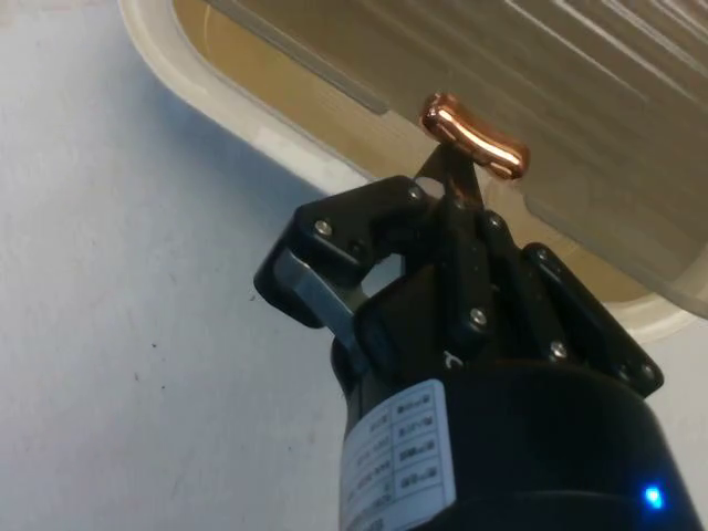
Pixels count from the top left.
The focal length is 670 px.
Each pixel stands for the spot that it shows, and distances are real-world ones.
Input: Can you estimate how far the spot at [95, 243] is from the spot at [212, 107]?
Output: roughly 0.180 meters
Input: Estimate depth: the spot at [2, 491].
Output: roughly 0.463 meters
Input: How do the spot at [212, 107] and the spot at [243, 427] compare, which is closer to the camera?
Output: the spot at [212, 107]
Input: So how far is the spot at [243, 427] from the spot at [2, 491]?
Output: roughly 0.168 meters
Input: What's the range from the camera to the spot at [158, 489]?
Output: roughly 0.473 meters
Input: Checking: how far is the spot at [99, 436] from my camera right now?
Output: roughly 0.464 meters
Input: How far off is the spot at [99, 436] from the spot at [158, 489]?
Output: roughly 0.055 meters
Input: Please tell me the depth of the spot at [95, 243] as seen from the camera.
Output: roughly 0.447 meters
